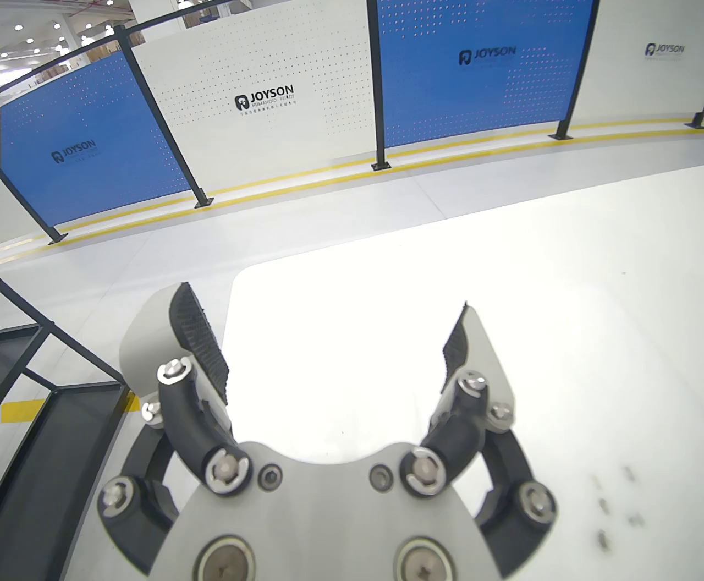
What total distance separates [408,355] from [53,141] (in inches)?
108.72

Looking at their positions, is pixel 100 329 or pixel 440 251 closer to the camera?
pixel 440 251

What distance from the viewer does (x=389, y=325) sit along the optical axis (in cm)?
25.4

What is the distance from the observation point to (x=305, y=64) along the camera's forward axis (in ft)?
5.219

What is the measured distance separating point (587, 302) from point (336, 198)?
176.3cm

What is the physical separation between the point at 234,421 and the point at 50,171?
2.816 metres

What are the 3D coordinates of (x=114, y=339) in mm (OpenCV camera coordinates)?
(-1080, 227, 1256)

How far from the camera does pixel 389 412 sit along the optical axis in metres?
0.197

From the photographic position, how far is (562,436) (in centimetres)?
16.6

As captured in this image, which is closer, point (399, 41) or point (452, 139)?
point (399, 41)

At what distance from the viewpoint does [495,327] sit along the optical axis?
23.3cm

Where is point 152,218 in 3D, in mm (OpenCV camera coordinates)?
(-1485, -619, 2115)

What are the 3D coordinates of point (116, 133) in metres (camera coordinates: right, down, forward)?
(-1.505, -1.117, 1.718)

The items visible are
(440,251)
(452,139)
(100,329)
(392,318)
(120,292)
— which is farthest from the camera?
(452,139)

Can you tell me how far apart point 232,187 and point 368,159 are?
44.02 inches

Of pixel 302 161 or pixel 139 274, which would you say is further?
pixel 302 161

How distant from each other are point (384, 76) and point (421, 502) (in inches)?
86.12

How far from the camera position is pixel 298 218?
1762 millimetres

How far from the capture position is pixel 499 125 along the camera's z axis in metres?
1.926

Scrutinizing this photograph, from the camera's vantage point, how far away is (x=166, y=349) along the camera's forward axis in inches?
3.57

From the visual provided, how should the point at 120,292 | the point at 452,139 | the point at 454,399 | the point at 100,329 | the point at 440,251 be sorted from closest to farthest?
the point at 454,399, the point at 440,251, the point at 100,329, the point at 120,292, the point at 452,139

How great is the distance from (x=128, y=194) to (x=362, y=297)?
2.548 metres

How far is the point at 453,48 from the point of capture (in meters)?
1.557
